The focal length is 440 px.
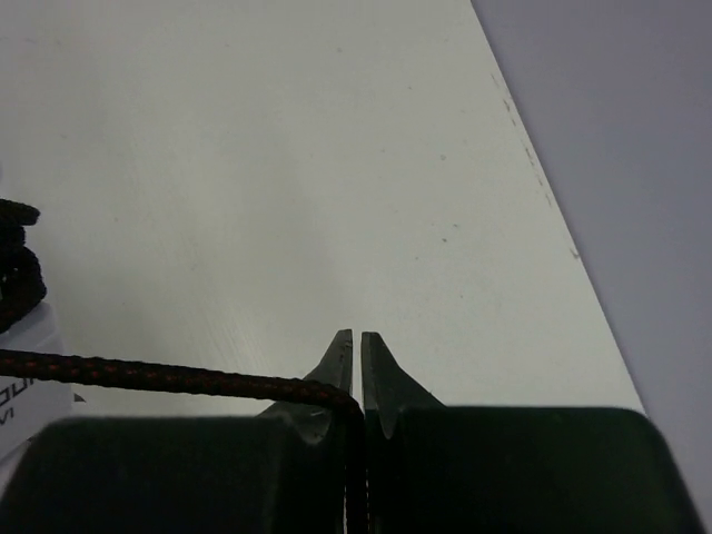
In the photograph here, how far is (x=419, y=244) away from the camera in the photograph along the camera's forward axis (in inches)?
20.18

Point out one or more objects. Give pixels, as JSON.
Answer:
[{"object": "braided cord", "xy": [146, 377]}]

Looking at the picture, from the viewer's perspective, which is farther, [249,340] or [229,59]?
[229,59]

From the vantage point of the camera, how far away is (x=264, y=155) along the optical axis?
0.457 metres

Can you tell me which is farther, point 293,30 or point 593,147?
point 593,147

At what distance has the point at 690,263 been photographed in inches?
19.57

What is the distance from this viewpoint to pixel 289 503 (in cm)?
3.9

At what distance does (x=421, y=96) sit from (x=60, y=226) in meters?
0.424

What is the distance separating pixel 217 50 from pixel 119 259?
243 millimetres

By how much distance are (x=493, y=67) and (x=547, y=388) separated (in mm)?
446

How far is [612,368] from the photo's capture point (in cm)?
59.8

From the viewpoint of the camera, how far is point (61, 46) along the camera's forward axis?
0.399 meters

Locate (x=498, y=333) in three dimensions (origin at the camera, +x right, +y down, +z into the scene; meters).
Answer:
(0.168, 0.077, 0.534)

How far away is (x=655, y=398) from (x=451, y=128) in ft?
1.505

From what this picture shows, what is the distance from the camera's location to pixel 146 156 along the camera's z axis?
410 mm

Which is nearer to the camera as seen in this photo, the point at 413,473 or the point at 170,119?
the point at 413,473

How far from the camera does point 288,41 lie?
1.622ft

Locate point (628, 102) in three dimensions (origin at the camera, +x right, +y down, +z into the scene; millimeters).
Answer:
(307, -193, 499)
